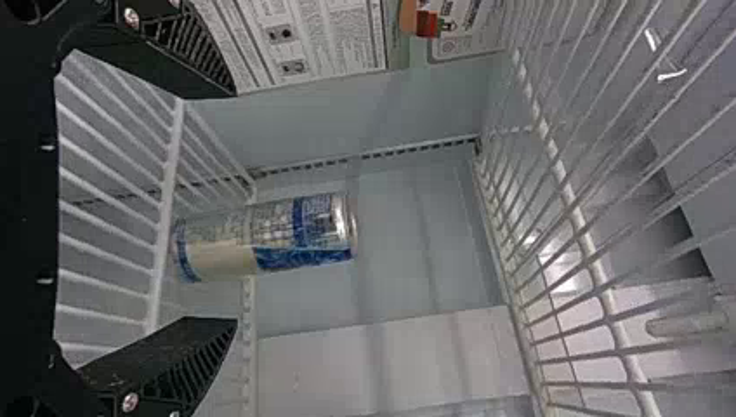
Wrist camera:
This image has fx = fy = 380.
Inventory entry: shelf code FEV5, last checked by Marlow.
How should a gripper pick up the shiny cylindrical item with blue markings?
Grip it gently around its middle so that its thin wall doesn't get dented.
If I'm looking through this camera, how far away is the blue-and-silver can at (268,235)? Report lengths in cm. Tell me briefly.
26.3 cm, roughly.
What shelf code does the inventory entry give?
FEV5
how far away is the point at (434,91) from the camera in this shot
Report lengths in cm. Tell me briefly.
Roughly 36.6 cm.
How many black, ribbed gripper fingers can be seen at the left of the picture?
There are two black gripper fingers.
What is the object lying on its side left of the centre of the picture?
It is a metal drinks can.
